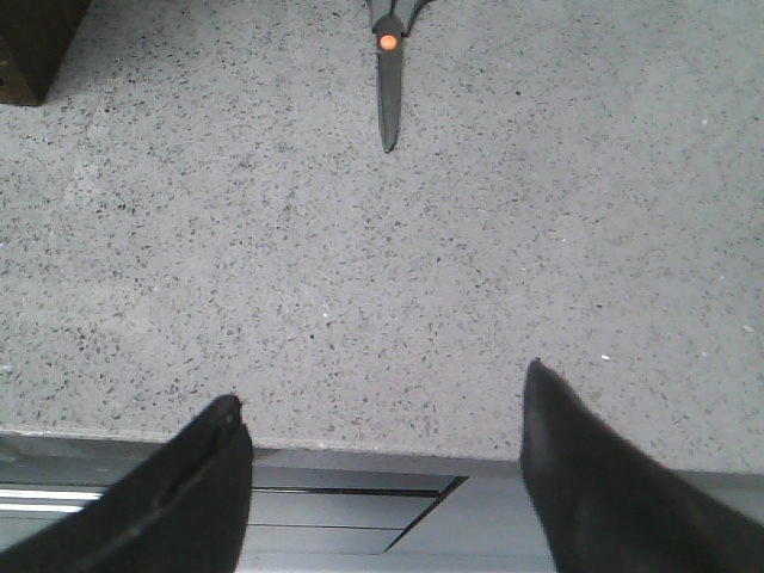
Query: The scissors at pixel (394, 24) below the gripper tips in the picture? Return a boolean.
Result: false
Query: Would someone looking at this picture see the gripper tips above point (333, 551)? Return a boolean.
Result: true
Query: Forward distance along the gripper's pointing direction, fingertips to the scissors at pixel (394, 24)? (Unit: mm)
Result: 295 mm
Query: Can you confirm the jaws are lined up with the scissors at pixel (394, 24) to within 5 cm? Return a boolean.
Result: false
